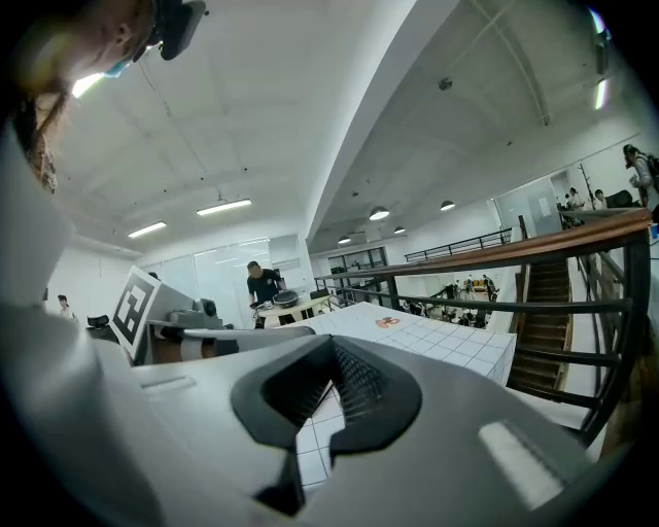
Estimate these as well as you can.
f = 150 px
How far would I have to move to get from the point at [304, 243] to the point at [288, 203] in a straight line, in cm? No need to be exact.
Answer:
About 127 centimetres.
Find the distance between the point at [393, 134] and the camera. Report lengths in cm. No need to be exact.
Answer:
About 248 centimetres.
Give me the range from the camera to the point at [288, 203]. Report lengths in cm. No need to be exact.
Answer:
About 423 centimetres.
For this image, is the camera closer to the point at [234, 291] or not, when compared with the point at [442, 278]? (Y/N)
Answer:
Y.
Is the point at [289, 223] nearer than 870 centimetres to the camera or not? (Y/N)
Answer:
Y.
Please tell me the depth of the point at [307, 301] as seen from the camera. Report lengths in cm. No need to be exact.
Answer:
About 188 centimetres.
